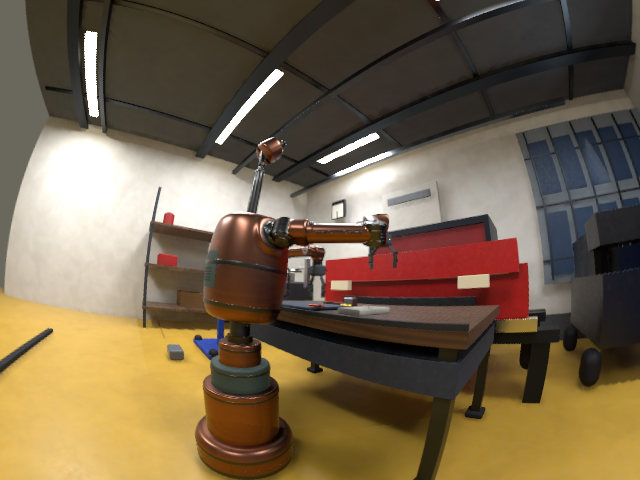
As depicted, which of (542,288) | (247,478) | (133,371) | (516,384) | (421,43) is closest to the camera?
(247,478)

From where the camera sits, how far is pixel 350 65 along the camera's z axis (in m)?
2.867

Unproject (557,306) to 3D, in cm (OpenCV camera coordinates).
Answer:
(364.6, 102.1, 230.5)

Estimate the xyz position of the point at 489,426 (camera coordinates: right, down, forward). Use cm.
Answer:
(110.1, 121.1, 94.7)

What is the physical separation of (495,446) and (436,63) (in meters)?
4.226

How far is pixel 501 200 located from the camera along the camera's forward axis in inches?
129.82

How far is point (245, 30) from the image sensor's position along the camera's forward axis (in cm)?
219.7

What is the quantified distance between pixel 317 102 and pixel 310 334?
3.388 metres

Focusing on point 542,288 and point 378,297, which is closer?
point 378,297

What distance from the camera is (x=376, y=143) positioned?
4.902 metres

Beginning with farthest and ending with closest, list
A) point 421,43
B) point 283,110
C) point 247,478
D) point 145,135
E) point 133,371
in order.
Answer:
point 145,135, point 283,110, point 421,43, point 133,371, point 247,478

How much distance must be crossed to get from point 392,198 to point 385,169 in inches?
35.48

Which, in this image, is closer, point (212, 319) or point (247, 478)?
point (247, 478)

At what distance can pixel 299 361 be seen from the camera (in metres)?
2.780

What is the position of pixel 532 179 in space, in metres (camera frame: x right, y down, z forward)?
(3.449, -0.982, 2.746)

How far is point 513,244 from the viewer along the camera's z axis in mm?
1465

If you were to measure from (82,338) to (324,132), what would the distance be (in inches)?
214.42

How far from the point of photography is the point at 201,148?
4832mm

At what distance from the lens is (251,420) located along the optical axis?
0.812m

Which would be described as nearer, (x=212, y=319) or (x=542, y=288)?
(x=542, y=288)

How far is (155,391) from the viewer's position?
52.80 inches

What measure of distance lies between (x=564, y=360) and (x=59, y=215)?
27.684ft

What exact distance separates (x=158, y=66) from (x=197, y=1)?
139.2 centimetres
